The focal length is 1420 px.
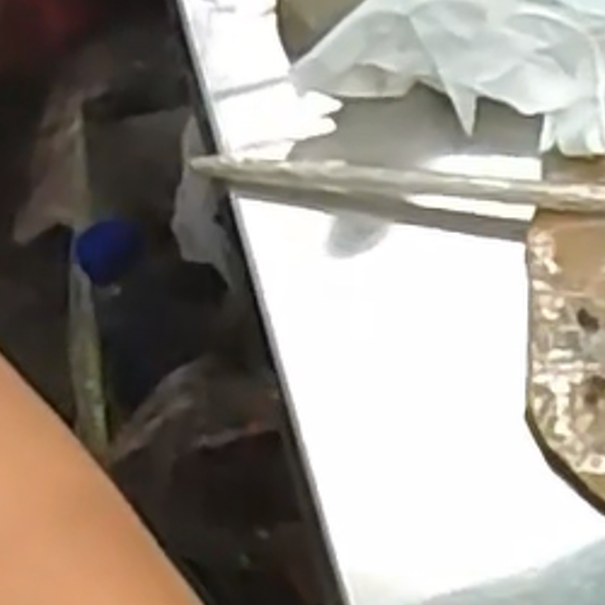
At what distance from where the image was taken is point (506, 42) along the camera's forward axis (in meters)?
0.504

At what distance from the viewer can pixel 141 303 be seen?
880mm

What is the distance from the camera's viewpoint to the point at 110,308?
87.5cm

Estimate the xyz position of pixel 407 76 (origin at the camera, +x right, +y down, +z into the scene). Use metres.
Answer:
(0.038, -0.083, 0.514)

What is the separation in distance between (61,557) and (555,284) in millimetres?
204

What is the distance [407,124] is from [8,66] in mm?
684

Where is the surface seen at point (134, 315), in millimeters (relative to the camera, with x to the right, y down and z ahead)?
(-101, 7, 875)

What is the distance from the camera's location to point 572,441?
442 mm

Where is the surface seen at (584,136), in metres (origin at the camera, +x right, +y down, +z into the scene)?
(0.100, -0.059, 0.496)

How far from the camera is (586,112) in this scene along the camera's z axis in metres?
0.501

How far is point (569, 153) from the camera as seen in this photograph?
19.63 inches

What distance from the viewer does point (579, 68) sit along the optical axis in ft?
1.680

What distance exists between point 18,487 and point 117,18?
0.741 meters

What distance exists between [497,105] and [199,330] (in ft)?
1.296

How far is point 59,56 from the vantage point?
1085mm

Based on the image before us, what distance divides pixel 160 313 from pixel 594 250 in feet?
1.455

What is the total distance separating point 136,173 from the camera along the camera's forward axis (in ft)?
3.423
